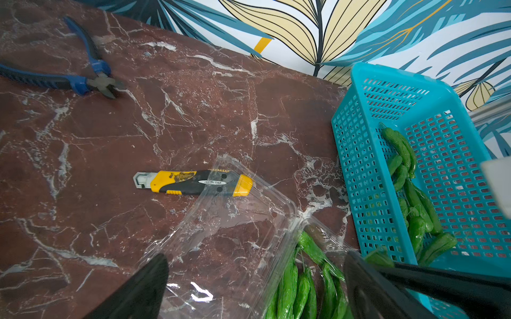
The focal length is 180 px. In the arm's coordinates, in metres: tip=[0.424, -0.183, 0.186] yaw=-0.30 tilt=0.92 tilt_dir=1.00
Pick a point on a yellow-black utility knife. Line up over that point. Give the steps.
Yellow-black utility knife: pixel (176, 183)
Spot straight below the gripper: (214, 248)
Offset right in the picture ≈ -0.058 m
Offset up in the picture ≈ 0.074 m
Picture right, in the arm's axes = (cos(yaw), sin(yaw)) = (cos(-0.30), sin(-0.30)) = (0.955, -0.296)
Picture up, in the arm's axes = (-sin(yaw), cos(yaw)) = (0.296, 0.955)
Move = offset right · picture right + offset up · picture up = -0.058 · (0.955, -0.296) + 0.074 · (0.296, 0.955) = (-0.033, 0.088) m
Goal = tip + move = (0.424, -0.183) + (-0.033, 0.088) = (0.391, -0.095) m
Length of the move = √((-0.033)² + 0.088²) = 0.094 m
Lined up before the move (within 0.02 m)? 0.094 ≥ 0.02, so no
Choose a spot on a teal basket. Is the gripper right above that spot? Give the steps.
Teal basket: pixel (400, 99)
Spot straight below the gripper: (214, 248)
Offset right in the picture ≈ 0.345 m
Offset up in the picture ≈ 0.259 m
Picture right, in the arm's axes = (cos(yaw), sin(yaw)) = (cos(-0.30), sin(-0.30)) = (0.955, -0.296)
Picture up, in the arm's axes = (-sin(yaw), cos(yaw)) = (0.296, 0.955)
Move = offset right · picture right + offset up · picture up = 0.345 · (0.955, -0.296) + 0.259 · (0.296, 0.955) = (0.406, 0.145) m
Goal = tip + move = (0.424, -0.183) + (0.406, 0.145) = (0.830, -0.038) m
Length of the move = √(0.406² + 0.145²) = 0.431 m
Lined up (within 0.02 m)? 0.431 ≥ 0.02, so no
